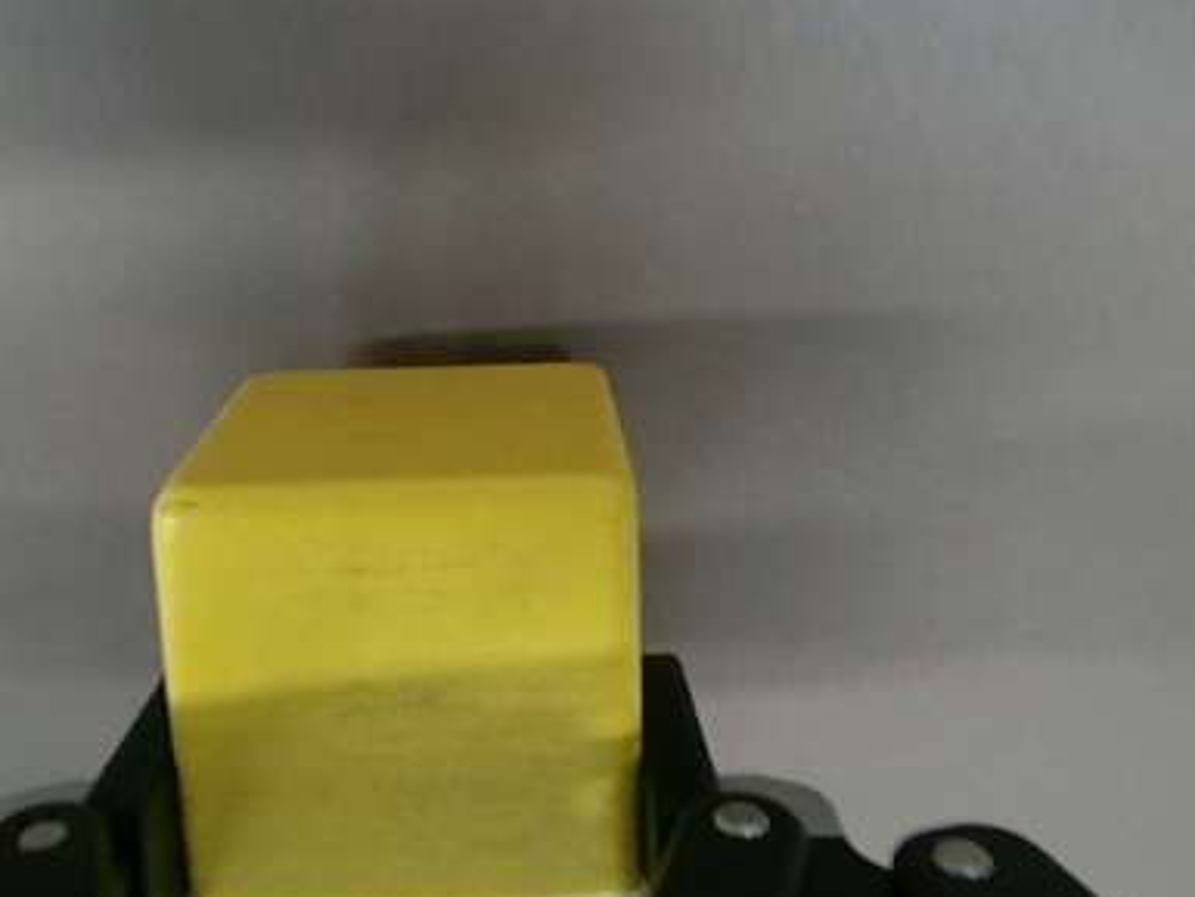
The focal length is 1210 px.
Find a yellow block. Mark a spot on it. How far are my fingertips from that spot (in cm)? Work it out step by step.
Where the fingertips would meet: at (425, 712), depth ≈ 16.4 cm
Yellow block: at (395, 547), depth ≈ 11.9 cm
Forward = object depth − fingertip depth = 11.9 − 16.4 = -4.5 cm
Right of the fingertips ≈ 0.0 cm
Down from the fingertips ≈ -3.3 cm
Straight-line distance = √(forward² + right² + down²) = √((-4.5)² + 0.0² + (-3.3)²) = 5.6 cm
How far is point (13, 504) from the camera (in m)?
0.189
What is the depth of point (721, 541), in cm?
18.4
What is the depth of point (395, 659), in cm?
12.1
